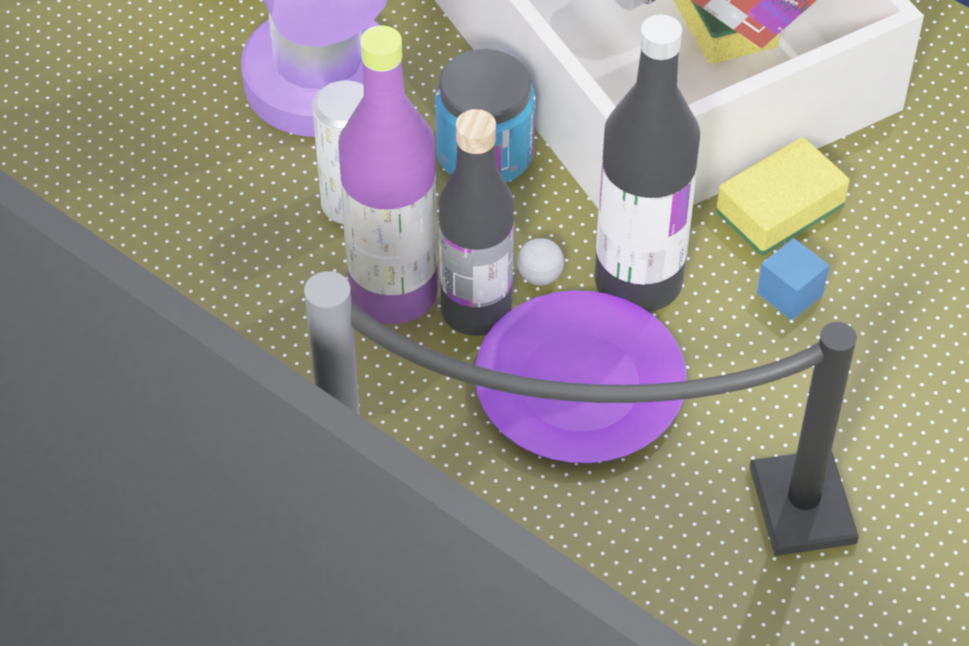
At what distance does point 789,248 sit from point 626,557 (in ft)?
1.03

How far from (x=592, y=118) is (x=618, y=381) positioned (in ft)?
0.74

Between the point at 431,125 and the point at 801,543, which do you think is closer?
the point at 801,543

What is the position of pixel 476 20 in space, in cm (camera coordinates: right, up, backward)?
(-0.7, 27.5, -204.8)

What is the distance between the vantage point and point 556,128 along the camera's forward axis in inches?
78.07

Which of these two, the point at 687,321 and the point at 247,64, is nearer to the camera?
the point at 687,321

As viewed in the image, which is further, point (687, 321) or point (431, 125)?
point (431, 125)

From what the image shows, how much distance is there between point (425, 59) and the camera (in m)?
2.08

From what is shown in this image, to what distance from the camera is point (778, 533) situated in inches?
69.06

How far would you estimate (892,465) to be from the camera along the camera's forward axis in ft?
5.94

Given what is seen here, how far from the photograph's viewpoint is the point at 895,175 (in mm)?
1994

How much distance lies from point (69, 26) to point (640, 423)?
68.5cm

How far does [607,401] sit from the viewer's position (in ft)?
5.28

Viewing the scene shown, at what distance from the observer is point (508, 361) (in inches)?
73.21

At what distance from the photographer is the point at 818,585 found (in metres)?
1.74

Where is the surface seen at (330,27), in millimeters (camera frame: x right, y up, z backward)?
(-132, 252, -1926)

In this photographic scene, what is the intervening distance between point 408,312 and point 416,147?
190 millimetres
